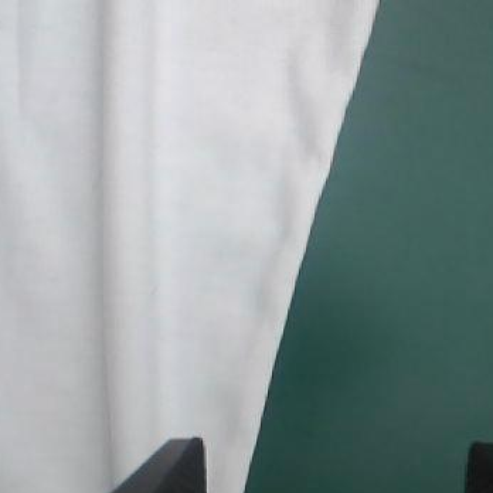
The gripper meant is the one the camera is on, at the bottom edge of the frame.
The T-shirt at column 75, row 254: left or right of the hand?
Left

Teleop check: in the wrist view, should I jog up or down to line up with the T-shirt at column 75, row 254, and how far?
4 millimeters up

